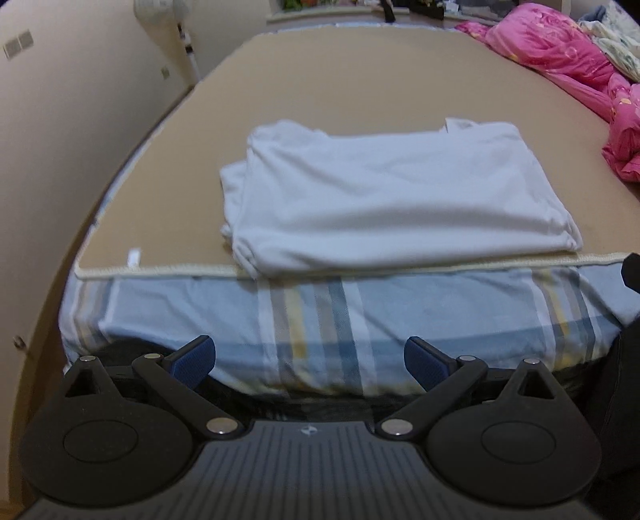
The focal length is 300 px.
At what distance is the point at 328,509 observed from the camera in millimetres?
41

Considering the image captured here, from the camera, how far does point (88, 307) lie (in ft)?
1.158

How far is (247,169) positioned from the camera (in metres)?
0.403

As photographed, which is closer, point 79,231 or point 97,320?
point 97,320

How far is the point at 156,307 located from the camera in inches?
13.15

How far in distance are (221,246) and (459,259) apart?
0.965ft

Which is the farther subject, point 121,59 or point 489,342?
point 121,59

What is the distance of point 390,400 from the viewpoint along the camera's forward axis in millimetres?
280

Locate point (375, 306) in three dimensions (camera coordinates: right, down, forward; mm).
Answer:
(71, 30, 307)

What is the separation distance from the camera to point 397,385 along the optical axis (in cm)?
27.5

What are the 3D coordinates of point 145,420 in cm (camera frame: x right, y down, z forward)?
(-4.0, 3.4, 5.8)

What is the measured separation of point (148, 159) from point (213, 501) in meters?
0.661

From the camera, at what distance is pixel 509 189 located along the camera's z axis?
0.328 meters

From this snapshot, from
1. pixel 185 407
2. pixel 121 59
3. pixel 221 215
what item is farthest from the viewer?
pixel 121 59

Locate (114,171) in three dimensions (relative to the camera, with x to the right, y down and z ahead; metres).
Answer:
(-1.358, -0.753, 1.645)

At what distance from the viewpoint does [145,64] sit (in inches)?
63.44

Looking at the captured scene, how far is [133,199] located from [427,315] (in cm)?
51.1

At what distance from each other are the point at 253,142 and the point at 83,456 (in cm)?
46.7

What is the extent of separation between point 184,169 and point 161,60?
2.299 meters

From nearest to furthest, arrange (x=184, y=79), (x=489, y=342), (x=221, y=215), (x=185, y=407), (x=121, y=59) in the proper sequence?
(x=185, y=407)
(x=489, y=342)
(x=221, y=215)
(x=121, y=59)
(x=184, y=79)

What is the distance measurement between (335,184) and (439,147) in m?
0.183

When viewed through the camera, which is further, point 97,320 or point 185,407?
point 97,320

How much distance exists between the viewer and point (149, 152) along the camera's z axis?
55.3 cm
